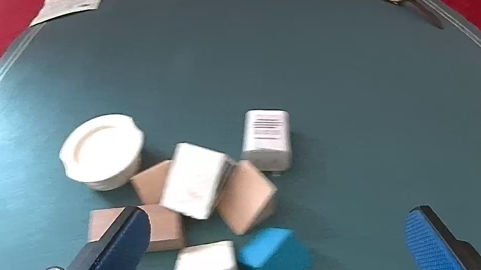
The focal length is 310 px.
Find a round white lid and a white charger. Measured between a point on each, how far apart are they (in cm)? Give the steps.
Round white lid: pixel (103, 149), depth ~ 20.0 cm
White charger: pixel (267, 139), depth ~ 21.1 cm
Gap across the image ~ 11.9 cm
Depth gap = 21.1 - 20.0 = 1.1 cm
Total distance = sqrt(gap across the image**2 + depth gap**2) = sqrt(11.9**2 + 1.1**2) = 12.0 cm
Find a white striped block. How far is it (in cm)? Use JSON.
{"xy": [197, 187], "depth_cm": 17.8}
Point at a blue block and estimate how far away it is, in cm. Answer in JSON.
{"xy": [276, 260], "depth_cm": 15.4}
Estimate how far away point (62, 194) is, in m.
0.190
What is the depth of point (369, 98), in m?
0.283
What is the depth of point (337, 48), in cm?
35.1
